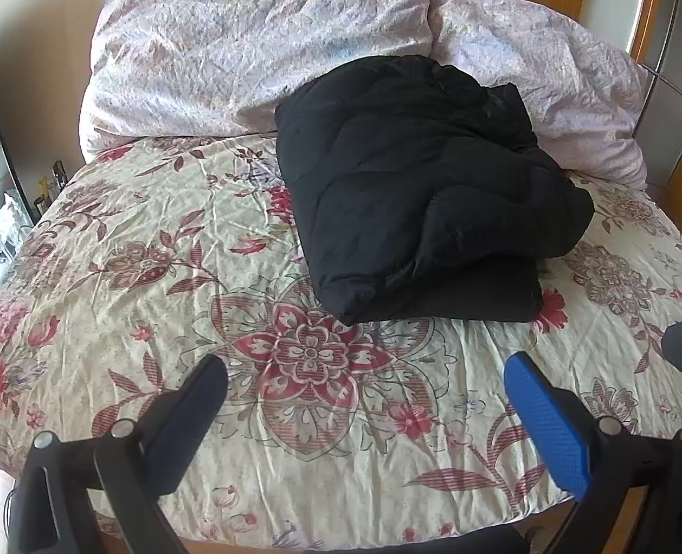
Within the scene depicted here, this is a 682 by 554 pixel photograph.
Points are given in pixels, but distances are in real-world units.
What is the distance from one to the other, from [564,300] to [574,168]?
0.371 m

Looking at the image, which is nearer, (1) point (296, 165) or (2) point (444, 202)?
(2) point (444, 202)

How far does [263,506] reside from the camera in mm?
170

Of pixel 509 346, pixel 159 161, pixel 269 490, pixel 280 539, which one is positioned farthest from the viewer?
pixel 159 161

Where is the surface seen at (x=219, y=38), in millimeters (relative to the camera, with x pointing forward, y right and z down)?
(417, -209, -386)

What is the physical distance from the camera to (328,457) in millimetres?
195

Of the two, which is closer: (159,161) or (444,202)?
(444,202)

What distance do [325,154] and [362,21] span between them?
0.315m

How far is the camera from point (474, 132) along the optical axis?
0.309 m

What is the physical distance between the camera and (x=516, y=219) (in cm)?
22.7

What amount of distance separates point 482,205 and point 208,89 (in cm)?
44.9

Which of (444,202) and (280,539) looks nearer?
(280,539)

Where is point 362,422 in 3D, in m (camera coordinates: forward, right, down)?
(0.212, 0.013, 0.099)

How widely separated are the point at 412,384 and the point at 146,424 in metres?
0.195

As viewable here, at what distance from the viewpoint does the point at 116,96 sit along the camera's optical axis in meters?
0.418

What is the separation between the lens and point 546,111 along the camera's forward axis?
0.452 meters

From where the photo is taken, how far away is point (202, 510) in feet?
0.531

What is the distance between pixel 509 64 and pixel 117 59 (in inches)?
27.29

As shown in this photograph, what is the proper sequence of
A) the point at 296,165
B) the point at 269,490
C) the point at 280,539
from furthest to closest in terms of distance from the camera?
the point at 296,165, the point at 269,490, the point at 280,539

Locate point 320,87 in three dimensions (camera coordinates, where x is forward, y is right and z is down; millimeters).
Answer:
(326, -26, -208)

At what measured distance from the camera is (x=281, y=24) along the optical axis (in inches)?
16.17

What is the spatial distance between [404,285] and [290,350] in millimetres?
100

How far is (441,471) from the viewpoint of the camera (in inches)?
7.40
